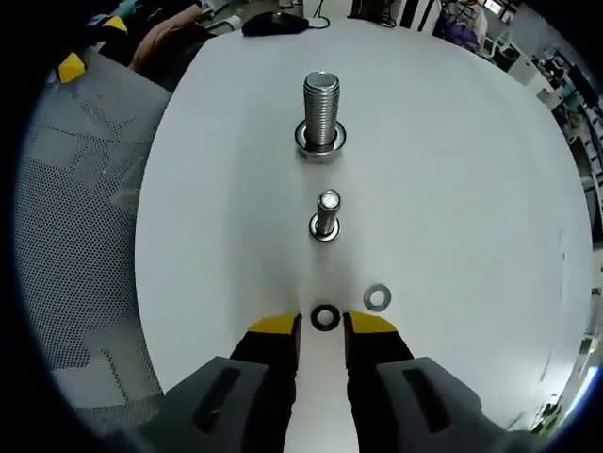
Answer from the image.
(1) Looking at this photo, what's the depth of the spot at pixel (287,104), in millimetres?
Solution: 163 millimetres
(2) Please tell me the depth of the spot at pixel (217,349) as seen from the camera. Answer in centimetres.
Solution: 11.9 centimetres
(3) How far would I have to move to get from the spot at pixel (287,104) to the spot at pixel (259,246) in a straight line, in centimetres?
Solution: 13.3 centimetres
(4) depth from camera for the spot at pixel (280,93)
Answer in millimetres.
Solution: 166 millimetres
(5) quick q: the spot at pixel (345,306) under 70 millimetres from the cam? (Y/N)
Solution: N
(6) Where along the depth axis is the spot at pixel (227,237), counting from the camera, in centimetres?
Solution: 13.7 centimetres
